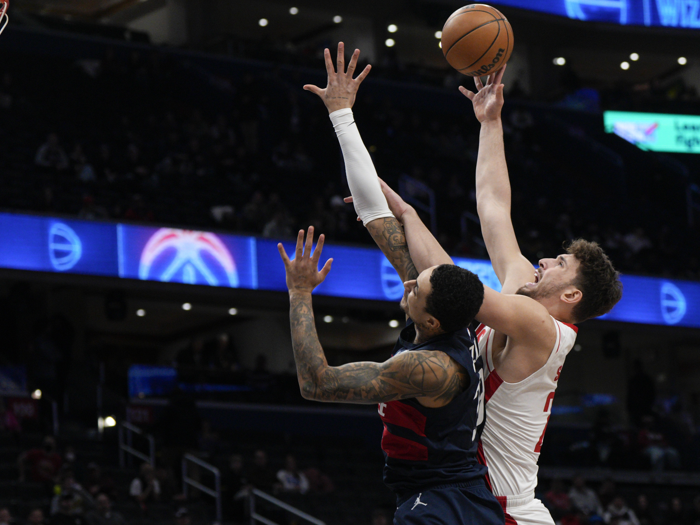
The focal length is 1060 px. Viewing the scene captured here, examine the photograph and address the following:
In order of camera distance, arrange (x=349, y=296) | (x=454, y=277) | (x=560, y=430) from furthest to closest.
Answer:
(x=560, y=430) → (x=349, y=296) → (x=454, y=277)

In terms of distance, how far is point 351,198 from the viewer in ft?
14.9

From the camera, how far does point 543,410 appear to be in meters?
4.25

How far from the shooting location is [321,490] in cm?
1505

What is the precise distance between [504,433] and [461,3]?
1951cm

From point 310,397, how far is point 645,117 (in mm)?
24332

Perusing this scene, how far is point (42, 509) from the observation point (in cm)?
1173

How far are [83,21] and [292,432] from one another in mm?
11690

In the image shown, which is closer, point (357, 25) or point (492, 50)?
point (492, 50)

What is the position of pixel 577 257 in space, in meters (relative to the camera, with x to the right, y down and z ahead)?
(0.91, -0.02, 4.23)

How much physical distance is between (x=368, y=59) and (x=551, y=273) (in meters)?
23.7

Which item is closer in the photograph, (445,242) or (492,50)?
(492,50)

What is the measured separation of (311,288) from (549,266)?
1.01 m

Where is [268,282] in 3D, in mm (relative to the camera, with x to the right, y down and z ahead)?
(-1224, 298, 15983)

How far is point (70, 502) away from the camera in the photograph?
11.4 metres

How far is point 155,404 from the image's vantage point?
1674 centimetres

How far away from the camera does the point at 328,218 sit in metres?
18.3

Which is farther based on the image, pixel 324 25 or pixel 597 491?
pixel 324 25

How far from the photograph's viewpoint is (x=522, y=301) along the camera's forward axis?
13.0 feet

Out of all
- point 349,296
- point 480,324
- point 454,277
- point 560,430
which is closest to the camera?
point 454,277

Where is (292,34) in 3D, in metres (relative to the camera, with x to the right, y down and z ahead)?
(-1.57, -6.27, 29.17)

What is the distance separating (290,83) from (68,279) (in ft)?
33.7

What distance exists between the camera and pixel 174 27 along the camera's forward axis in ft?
85.4
